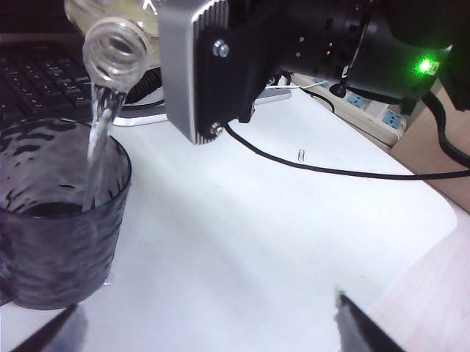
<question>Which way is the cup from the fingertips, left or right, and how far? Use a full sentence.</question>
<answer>To line the gripper up with the cup, it needs to move 0.085 m left.</answer>
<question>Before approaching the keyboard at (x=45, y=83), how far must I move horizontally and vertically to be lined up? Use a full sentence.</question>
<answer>For a straight-on approach to the keyboard, shift the end effector 0.185 m left and 0.000 m up.</answer>
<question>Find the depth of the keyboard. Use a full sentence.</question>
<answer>Judging by eye, the keyboard is 0.327 m from the camera.</answer>
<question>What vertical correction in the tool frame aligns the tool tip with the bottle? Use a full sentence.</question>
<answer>In the wrist camera image, the vertical offset of the bottle from the gripper's pointing line is 0.065 m up.</answer>
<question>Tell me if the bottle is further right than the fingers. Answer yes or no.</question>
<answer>No.</answer>
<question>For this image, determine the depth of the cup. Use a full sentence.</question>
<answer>The distance between the lens and the cup is 0.171 m.</answer>
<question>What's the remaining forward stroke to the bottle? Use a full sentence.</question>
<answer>Depth-wise, along the approach, the bottle lies in front of the fingers by 0.093 m.</answer>
